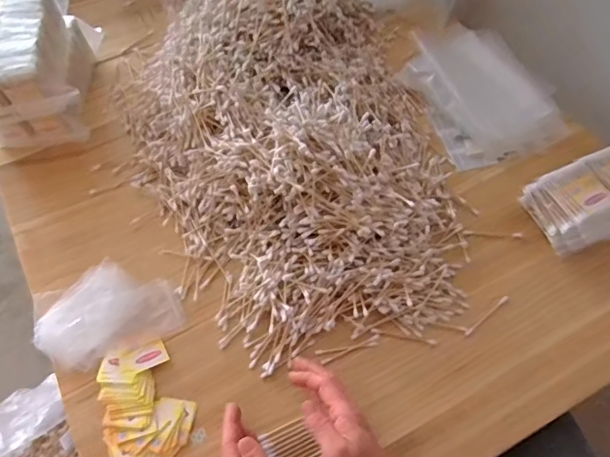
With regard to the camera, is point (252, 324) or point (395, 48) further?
point (395, 48)

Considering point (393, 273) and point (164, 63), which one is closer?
point (393, 273)

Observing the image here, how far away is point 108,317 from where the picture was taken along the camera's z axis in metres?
0.523

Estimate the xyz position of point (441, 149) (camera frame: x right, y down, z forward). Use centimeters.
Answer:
(17.6, -10.1, 65.3)

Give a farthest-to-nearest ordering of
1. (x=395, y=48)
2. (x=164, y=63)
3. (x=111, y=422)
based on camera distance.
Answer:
(x=395, y=48) > (x=164, y=63) > (x=111, y=422)

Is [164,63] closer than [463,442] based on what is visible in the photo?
No

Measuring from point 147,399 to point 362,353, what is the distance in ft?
0.749

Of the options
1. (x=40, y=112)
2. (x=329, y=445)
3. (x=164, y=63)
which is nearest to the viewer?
(x=329, y=445)

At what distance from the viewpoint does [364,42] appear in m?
0.750

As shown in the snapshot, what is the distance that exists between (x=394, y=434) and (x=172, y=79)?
0.504m

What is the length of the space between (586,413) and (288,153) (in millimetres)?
724

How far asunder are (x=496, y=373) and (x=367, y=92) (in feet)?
1.238

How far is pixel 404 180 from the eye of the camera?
587 mm

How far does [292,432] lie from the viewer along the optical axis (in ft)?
1.586

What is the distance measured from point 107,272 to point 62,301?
58 mm

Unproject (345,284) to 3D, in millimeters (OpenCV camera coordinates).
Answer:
(43, 61, 536)

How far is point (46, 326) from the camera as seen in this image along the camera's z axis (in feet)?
1.693

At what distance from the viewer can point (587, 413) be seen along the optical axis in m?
0.877

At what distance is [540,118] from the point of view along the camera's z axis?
59.6 centimetres

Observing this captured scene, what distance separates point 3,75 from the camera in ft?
1.826

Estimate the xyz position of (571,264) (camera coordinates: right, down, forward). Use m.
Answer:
(0.288, 0.040, 0.552)

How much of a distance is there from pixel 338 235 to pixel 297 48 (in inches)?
11.21

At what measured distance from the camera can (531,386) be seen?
506mm
